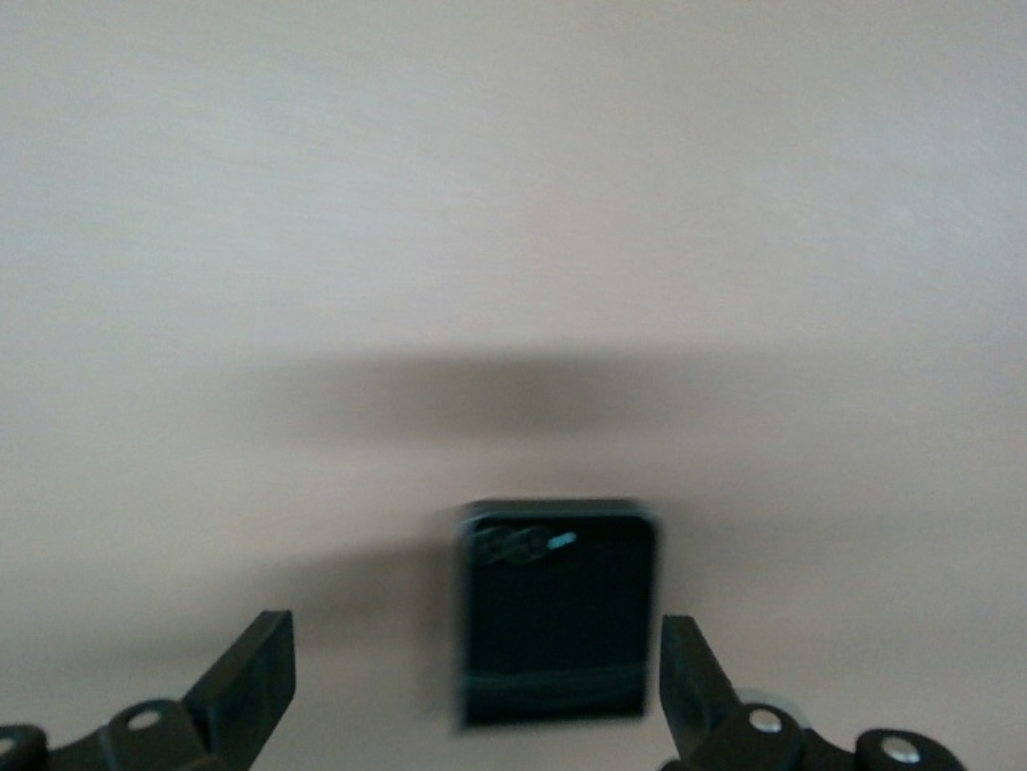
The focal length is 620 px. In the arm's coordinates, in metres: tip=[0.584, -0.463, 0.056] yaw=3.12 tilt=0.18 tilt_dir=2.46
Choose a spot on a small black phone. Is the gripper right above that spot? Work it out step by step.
Small black phone: pixel (557, 574)
Where the gripper would land: (469, 555)
Offset right in the image: about 0.029 m
Offset up in the image: about -0.009 m
Image right, in the arm's axes = (cos(yaw), sin(yaw)) = (cos(3.12), sin(3.12)) = (-1.000, 0.022)
Image up, in the arm's axes = (-sin(yaw), cos(yaw)) = (-0.022, -1.000)
Move = offset right * image right + offset up * image up = 0.029 * (-1.000, 0.022) + (-0.009) * (-0.022, -1.000) = (-0.029, 0.010) m
Goal = tip + move = (0.584, -0.463) + (-0.029, 0.010) = (0.555, -0.453) m
Distance to move = sqrt((-0.029)^2 + 0.010^2) = 0.031 m
Lined up (within 0.02 m)? 0.031 >= 0.02, so no
